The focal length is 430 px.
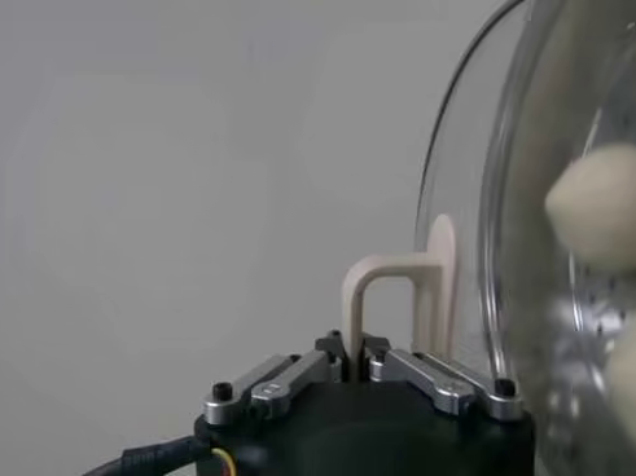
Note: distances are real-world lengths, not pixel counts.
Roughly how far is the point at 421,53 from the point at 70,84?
44.3cm

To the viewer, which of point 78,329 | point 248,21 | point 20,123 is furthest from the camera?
point 78,329

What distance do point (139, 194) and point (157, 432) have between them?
342mm

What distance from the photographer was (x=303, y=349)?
0.582 metres

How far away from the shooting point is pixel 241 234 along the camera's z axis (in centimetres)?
56.0

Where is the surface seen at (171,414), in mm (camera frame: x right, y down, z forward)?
(-209, 253, 608)

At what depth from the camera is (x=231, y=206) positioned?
555 millimetres

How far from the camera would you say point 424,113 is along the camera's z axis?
523 mm

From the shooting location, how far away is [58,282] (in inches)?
23.18

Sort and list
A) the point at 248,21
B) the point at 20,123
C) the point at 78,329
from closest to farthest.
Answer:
the point at 248,21 → the point at 20,123 → the point at 78,329

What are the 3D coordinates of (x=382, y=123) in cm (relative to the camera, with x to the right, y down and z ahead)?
(8.1, -14.2, 52.8)

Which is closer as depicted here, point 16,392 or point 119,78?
point 119,78

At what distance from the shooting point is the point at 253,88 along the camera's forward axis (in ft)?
1.740

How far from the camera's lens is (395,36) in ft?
1.677

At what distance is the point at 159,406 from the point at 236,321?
0.174 metres

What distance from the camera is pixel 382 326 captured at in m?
0.570

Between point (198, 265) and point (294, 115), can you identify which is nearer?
point (294, 115)

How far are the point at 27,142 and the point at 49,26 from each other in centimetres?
14.9

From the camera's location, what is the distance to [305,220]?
552 mm

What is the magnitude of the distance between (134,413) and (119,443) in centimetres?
5.4

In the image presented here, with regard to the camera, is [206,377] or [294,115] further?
[206,377]

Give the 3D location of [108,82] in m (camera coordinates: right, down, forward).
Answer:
(-0.266, -0.198, 0.544)

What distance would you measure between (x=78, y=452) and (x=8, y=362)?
0.165m
